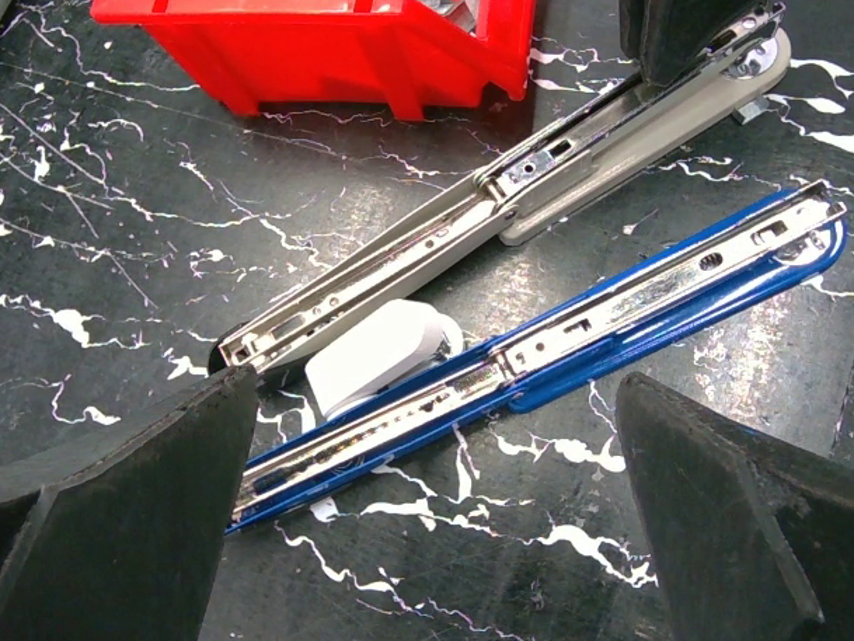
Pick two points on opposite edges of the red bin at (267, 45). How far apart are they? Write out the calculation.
Physical size ≈ 16.3 cm
Edge pixels: (160, 43), (529, 43)
Apparent size = 529 − 160 = 369 px
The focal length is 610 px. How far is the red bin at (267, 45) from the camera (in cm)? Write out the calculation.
Depth = focal length × physical size ÷ apparent size = 610 × 16.3 ÷ 369 = 26.9 cm
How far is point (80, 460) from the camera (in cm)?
8.7
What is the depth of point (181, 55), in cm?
27.5
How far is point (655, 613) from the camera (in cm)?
22.4
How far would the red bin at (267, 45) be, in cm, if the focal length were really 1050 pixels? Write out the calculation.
Depth = focal length × physical size ÷ apparent size = 1050 × 16.3 ÷ 369 = 46.4 cm
